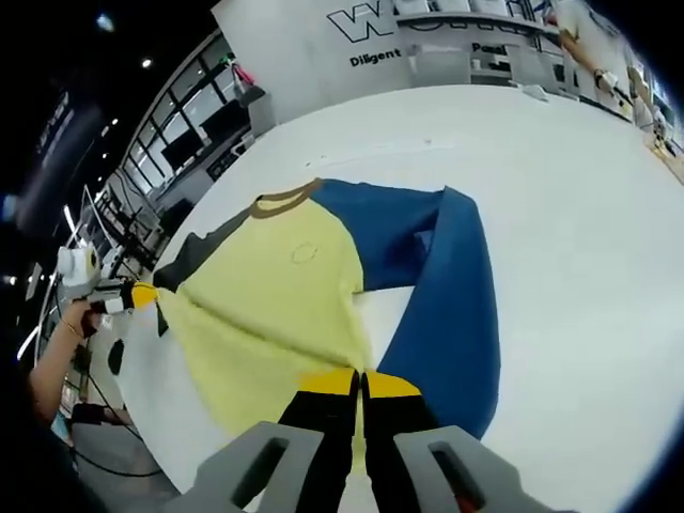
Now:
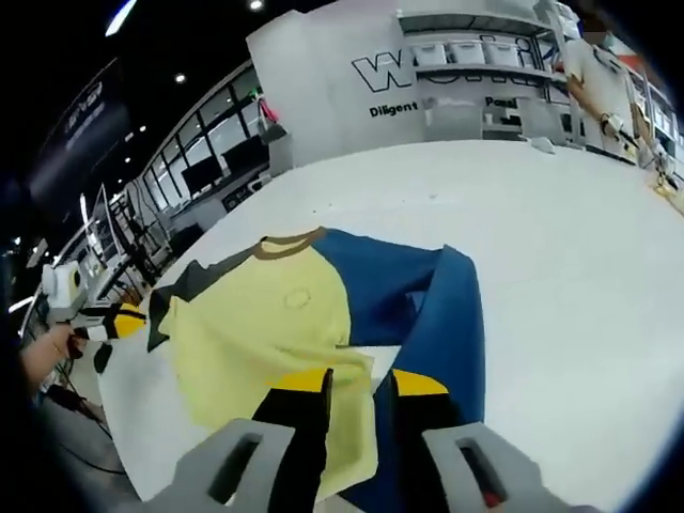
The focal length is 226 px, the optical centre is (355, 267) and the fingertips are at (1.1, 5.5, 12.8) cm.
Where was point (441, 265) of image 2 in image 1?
[445, 206]
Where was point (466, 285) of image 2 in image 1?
[470, 227]
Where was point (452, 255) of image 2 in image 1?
[454, 197]
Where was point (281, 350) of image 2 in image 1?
[294, 311]
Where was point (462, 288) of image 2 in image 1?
[467, 228]
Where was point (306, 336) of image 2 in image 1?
[317, 290]
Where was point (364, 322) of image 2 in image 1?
[376, 266]
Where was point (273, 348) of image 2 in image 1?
[284, 311]
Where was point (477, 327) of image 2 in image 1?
[484, 267]
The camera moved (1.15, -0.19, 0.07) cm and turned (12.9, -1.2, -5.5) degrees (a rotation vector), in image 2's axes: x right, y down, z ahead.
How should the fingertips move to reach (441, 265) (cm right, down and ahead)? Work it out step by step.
Match in image 1: (445, 206)
Lens distortion: too large to triangulate
Depth by eye ≈ 18.8 cm
Right of the camera ≈ 7.6 cm
Down from the camera ≈ -0.1 cm
Offset = (right, down, depth) − fingertips = (7.6, -0.1, 18.8) − (1.1, 5.5, 12.8) = (6.5, -5.6, 6.0) cm
Between the fingers? no
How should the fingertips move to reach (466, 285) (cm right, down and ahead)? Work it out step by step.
Match in image 1: (470, 227)
Lens distortion: too large to triangulate
Depth by eye ≈ 17.3 cm
Right of the camera ≈ 9.3 cm
Down from the camera ≈ 1.6 cm
Offset = (right, down, depth) − fingertips = (9.3, 1.6, 17.3) − (1.1, 5.5, 12.8) = (8.2, -3.9, 4.5) cm
Between the fingers? no
